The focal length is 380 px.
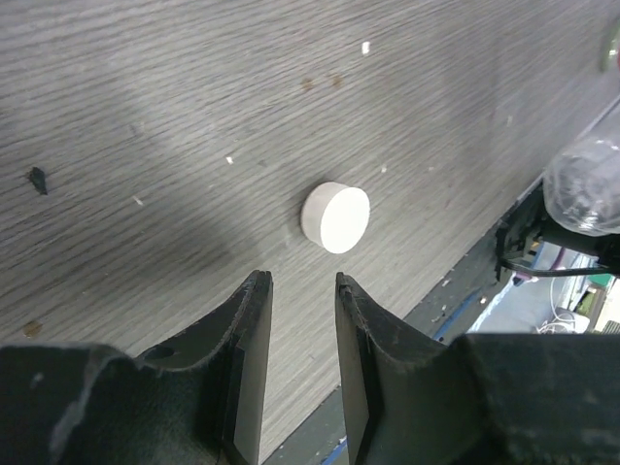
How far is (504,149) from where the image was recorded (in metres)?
0.308

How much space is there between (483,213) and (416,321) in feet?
0.359

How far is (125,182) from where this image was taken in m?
0.115

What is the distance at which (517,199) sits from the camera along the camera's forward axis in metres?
0.371

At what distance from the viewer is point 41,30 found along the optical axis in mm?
90

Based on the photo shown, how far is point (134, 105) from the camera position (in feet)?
0.359

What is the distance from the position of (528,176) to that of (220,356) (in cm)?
38.7

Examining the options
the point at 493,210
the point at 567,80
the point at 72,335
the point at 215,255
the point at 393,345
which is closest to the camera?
the point at 393,345

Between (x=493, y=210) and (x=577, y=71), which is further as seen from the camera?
(x=577, y=71)

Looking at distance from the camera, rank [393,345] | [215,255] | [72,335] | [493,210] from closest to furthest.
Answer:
[393,345] < [72,335] < [215,255] < [493,210]

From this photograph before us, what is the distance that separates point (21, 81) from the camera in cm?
9.1

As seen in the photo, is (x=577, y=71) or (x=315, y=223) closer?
(x=315, y=223)

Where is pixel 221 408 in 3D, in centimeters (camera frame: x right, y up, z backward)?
(-1.5, -2.9, -6.2)

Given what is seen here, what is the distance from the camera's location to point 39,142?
3.82 inches

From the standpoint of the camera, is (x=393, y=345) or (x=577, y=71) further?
(x=577, y=71)

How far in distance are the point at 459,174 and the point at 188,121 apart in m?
0.204

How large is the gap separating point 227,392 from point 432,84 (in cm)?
19.7

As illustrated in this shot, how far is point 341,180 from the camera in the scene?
18.3 centimetres

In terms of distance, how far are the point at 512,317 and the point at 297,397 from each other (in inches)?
15.94

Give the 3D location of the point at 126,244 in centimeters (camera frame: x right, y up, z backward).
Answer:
(-5.9, -0.4, -12.1)

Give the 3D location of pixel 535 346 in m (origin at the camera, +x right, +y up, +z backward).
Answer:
(0.021, -0.010, -0.034)

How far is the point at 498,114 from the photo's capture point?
0.278 metres

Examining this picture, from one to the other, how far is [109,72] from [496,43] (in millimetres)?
236
